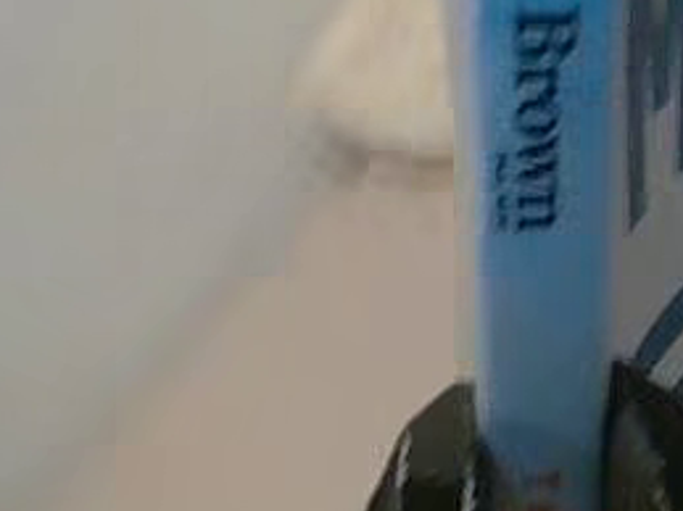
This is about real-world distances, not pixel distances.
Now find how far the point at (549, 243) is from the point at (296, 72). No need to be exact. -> 31 in
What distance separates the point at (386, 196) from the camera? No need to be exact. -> 30 in
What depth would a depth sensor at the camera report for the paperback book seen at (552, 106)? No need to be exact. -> 3 in
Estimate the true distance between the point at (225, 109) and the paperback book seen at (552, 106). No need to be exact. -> 31 in
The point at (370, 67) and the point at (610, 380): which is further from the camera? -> the point at (370, 67)
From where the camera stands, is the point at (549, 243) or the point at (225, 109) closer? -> the point at (549, 243)
